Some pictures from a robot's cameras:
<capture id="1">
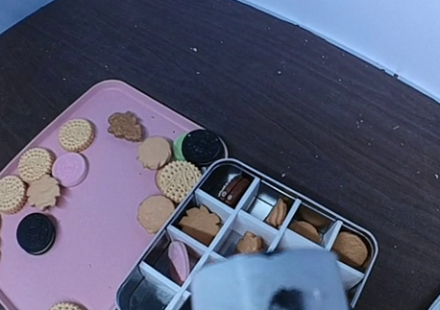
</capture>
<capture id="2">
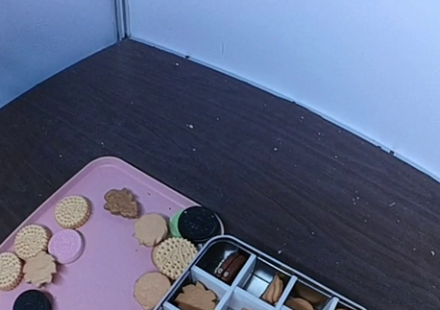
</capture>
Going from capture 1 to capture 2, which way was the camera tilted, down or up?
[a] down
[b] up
[b] up
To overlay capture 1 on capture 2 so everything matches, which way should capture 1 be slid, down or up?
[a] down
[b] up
[a] down
